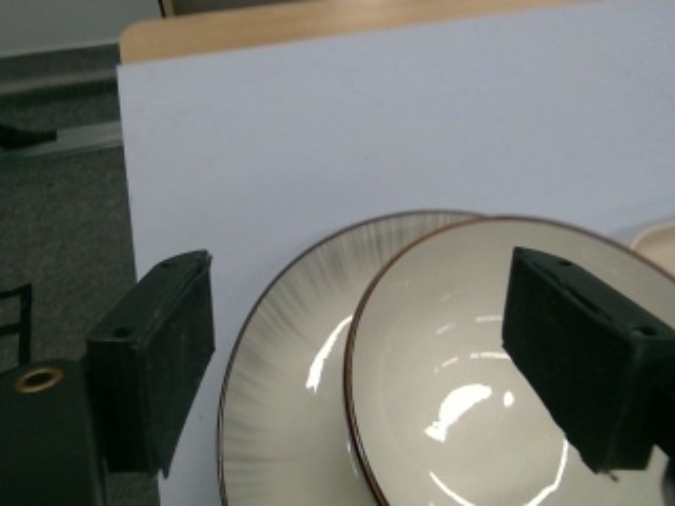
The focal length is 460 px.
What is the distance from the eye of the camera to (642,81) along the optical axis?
0.34 m

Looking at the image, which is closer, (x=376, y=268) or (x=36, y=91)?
(x=376, y=268)

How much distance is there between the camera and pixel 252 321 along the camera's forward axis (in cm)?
17.2

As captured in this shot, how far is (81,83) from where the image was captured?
1.18m

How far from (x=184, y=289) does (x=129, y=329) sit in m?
0.01

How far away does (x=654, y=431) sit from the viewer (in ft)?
0.24

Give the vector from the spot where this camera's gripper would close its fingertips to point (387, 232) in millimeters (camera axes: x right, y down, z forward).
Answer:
(18, -16, 91)

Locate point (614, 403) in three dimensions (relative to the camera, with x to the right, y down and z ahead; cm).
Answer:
(4.3, 2.4, 7.4)

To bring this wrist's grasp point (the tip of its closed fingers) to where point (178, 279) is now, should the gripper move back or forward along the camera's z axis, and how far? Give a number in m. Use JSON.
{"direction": "back", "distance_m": 0.030}

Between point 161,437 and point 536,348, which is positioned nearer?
point 161,437

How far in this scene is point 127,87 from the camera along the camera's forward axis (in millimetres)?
294

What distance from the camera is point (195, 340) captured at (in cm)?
8.7

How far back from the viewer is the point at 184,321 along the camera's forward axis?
0.08 meters

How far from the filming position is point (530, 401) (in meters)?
0.19

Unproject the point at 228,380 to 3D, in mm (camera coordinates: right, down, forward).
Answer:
(-38, 45, 159)

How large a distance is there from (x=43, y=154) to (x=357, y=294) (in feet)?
3.64

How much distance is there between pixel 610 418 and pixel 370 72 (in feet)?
0.95

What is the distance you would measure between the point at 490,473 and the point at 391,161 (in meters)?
0.17

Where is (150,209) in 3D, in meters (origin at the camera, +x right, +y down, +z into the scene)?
(-0.099, -0.023, 0.238)

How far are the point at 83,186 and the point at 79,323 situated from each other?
34.6cm

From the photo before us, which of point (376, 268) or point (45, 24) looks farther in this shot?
point (45, 24)

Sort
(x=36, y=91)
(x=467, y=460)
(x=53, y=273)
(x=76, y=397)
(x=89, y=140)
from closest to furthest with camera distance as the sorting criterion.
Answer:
1. (x=76, y=397)
2. (x=467, y=460)
3. (x=53, y=273)
4. (x=89, y=140)
5. (x=36, y=91)

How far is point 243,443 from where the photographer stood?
0.515ft

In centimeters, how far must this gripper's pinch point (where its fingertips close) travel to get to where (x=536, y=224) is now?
7.7

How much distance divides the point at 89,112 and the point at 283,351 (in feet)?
3.90

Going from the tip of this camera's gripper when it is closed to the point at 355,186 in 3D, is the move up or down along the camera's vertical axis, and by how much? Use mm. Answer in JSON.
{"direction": "up", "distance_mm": 45}

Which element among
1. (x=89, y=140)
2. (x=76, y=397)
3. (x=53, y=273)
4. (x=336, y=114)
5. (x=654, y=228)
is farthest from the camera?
(x=89, y=140)
